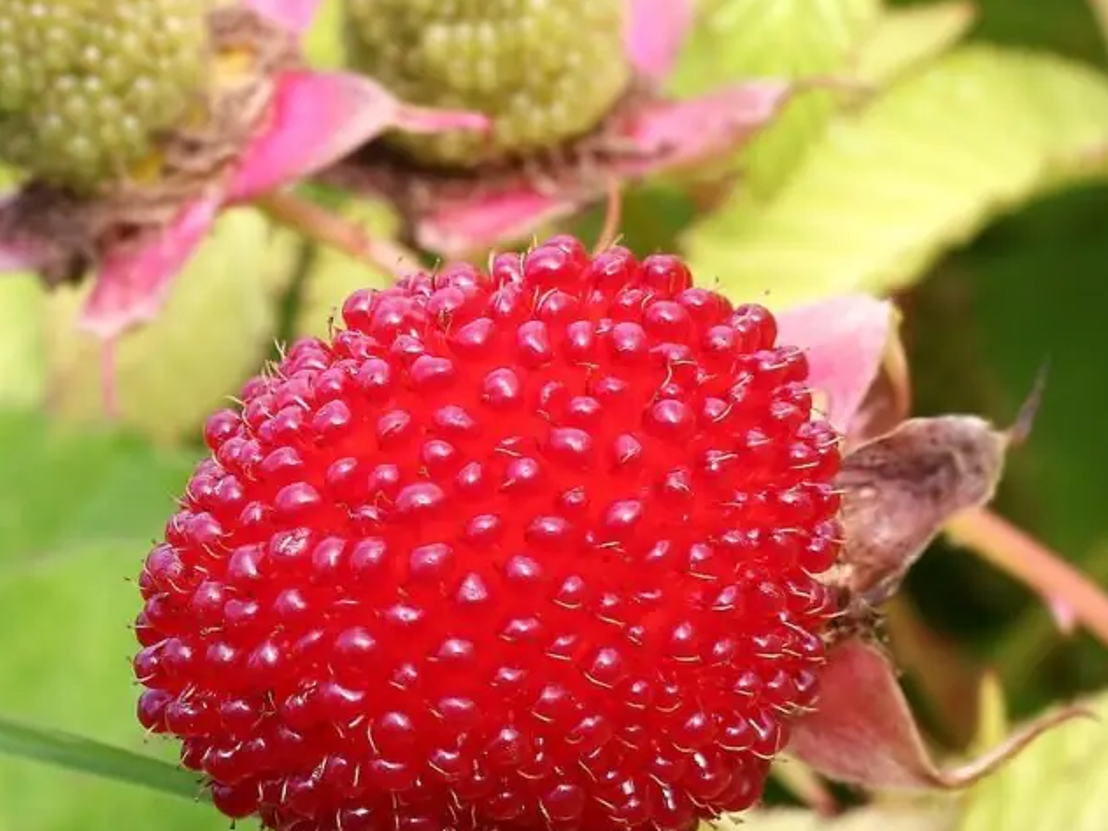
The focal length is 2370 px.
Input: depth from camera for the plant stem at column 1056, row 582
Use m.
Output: I'd estimate 0.085 m.
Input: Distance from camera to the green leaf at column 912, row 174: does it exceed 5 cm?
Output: yes
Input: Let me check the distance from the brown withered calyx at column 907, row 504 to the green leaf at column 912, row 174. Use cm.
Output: My estimate is 2.4 cm.
